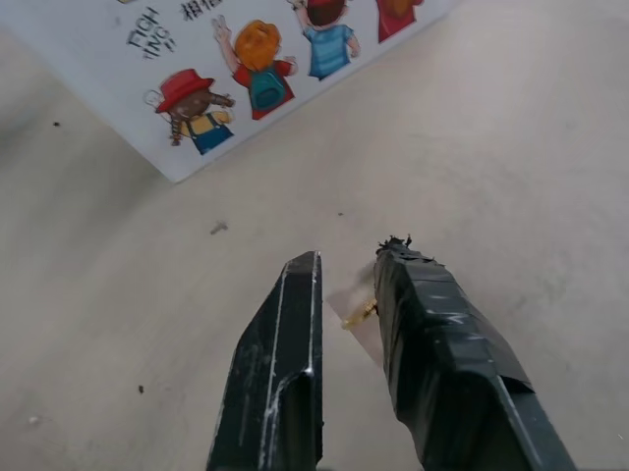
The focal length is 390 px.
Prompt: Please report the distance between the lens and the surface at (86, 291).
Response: About 174mm.

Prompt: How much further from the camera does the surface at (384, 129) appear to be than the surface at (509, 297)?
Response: About 43mm.

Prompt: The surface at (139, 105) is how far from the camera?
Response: About 159mm.

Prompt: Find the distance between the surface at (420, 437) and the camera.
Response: About 67mm.

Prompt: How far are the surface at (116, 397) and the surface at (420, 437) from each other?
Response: About 130mm.

